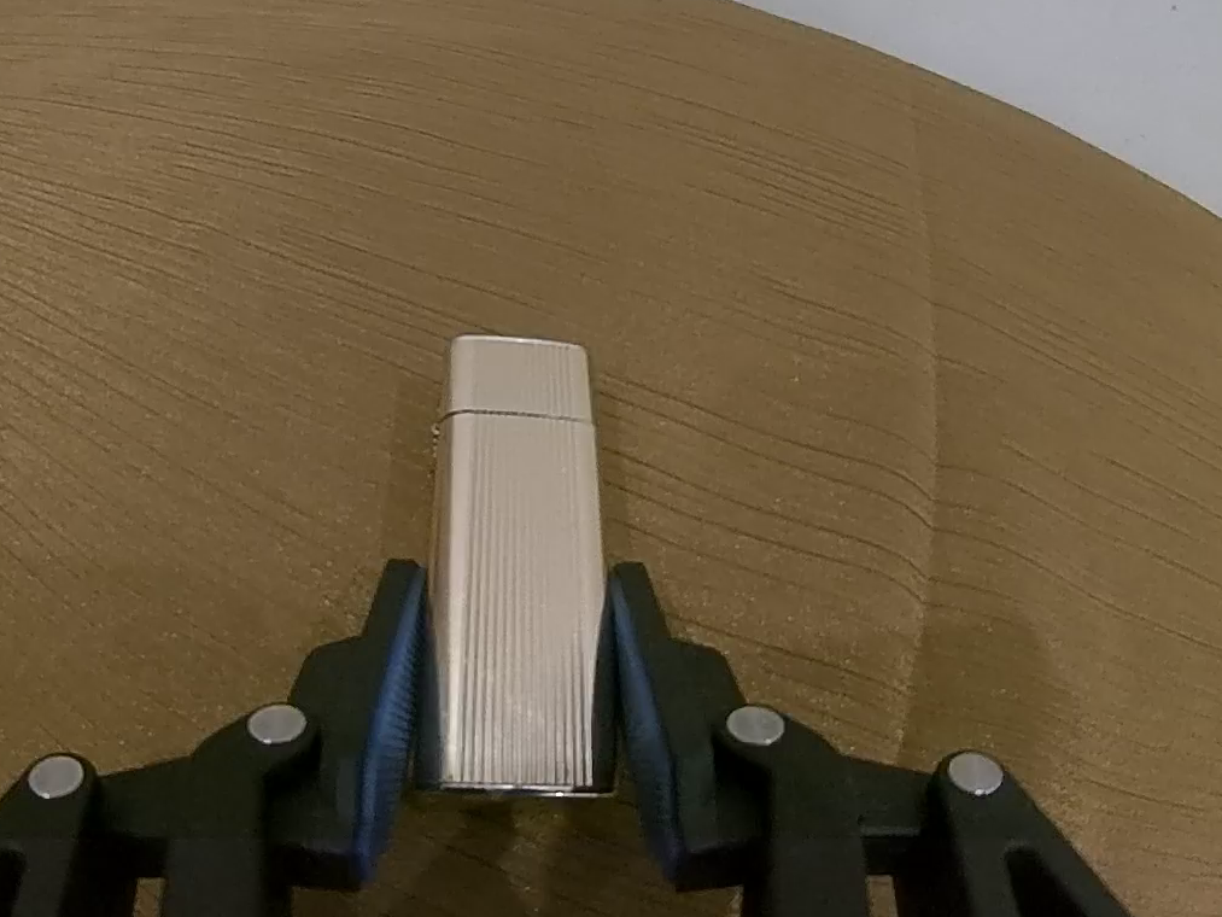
Let me know the depth of the ribbed silver lighter. (in cm) Answer: 11.6
How wide is the ribbed silver lighter from the gripper's point of view in cm? Answer: 2.7
what depth is the table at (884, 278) at
(in cm) Answer: 18.6
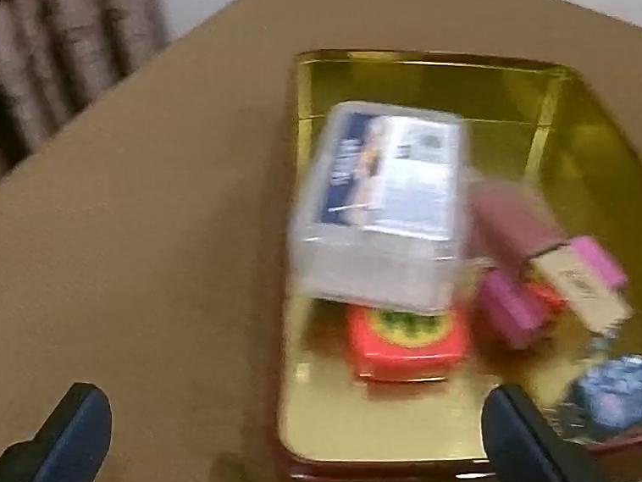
Let me know the depth of the red-orange packet. (in cm) Answer: 18.9
How wide is the red-orange packet from the gripper's point of view in cm? Answer: 2.6
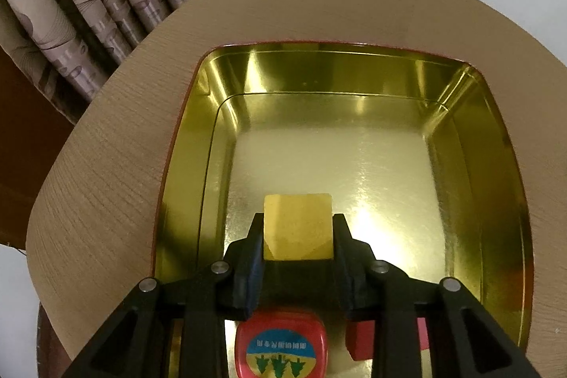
Let me know the depth of the open gold tin. (in cm) Answer: 14.8
How wide is the yellow block at (297, 227) from the gripper's point of view in cm? Answer: 2.9
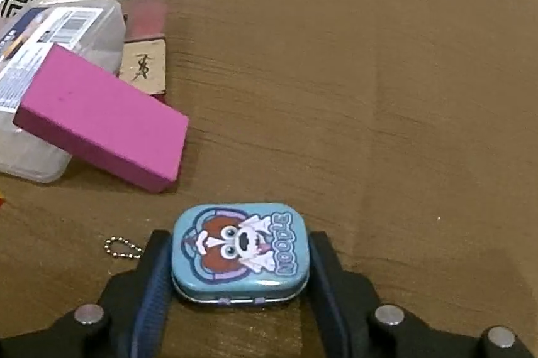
Let me know the depth of the pink block. (in cm) Answer: 12.5
How wide is the small blue cartoon tin from the gripper's point of view in cm? Answer: 3.8
